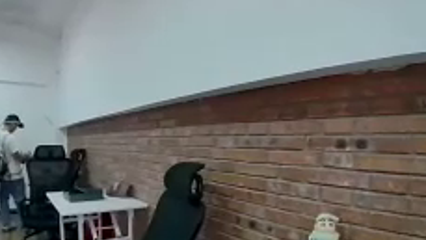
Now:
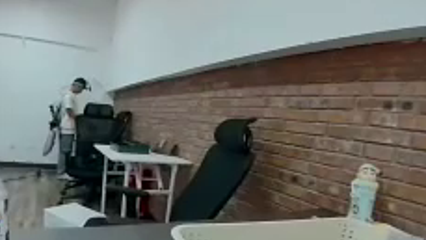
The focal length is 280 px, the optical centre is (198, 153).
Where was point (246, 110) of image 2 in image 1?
[196, 150]
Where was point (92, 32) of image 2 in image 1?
[38, 67]
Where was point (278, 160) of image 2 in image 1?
[233, 204]
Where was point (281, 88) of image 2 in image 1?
[229, 126]
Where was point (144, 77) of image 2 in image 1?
[93, 113]
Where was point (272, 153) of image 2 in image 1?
[226, 196]
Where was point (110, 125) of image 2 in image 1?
[64, 166]
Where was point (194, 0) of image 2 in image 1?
[133, 34]
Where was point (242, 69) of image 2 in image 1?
[188, 106]
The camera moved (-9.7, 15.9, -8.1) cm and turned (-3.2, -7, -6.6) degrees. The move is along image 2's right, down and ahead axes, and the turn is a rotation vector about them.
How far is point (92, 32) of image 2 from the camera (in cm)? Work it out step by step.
Match in image 1: (38, 67)
Lens distortion: too large to triangulate
Estimated depth ≈ 445.5 cm
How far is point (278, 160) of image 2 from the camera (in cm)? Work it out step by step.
Match in image 1: (233, 204)
Lens distortion: small
Without the rotation = (233, 204) rotated by (3.2, 7, 6.6) degrees = (263, 195)
Shift in y = 195 − 160 = 35 px
Pixels from centre = 195 − 153 = 42 px
Depth = (focal length × move down − pixels from centre × move ahead) ÷ shift = (280 × 15.9 − 42 × (-8.1)) ÷ 35 = (4452 − (-340.2)) ÷ 35 = 4792.2 ÷ 35 = 136.9 cm
